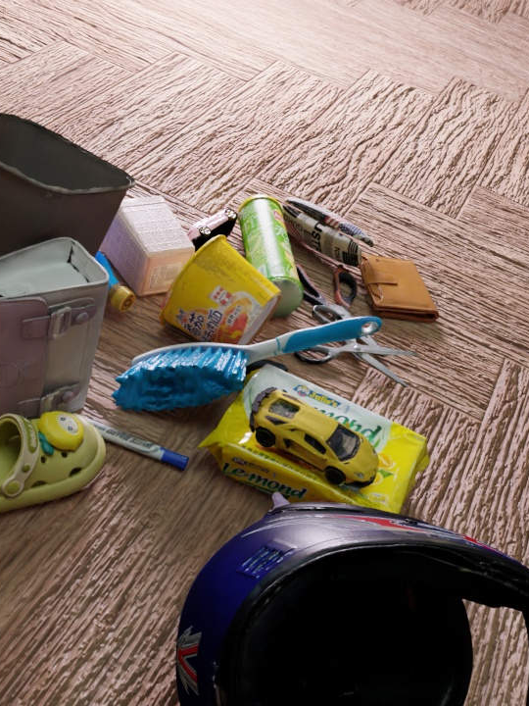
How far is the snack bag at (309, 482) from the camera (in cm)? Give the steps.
Edges: (226, 409), (409, 494)
True span: about 23.3 cm
Apparent span = sqrt((409 - 226)^2 + (494 - 409)^2) = 202 px
Focal length: about 900 px
Depth = focal length * true span / apparent span = 900 * 23.3 / 202 = 103.8 cm
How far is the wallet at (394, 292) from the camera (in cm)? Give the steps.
Edges: (362, 256), (435, 320)
True span: about 14.9 cm
Apparent span = sqrt((435 - 362)^2 + (320 - 256)^2) = 97 px
Depth = focal length * true span / apparent span = 900 * 14.9 / 97 = 138.2 cm
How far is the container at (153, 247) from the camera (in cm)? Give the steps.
Edges: (120, 204), (175, 278)
True span: about 12.8 cm
Apparent span = sqrt((175 - 120)^2 + (278 - 204)^2) = 92 px
Depth = focal length * true span / apparent span = 900 * 12.8 / 92 = 125.2 cm
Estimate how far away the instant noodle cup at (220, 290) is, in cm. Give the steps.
Edges: (226, 238), (161, 322)
True span: about 13.8 cm
Apparent span = sqrt((226 - 161)^2 + (322 - 238)^2) = 106 px
Depth = focal length * true span / apparent span = 900 * 13.8 / 106 = 117.2 cm
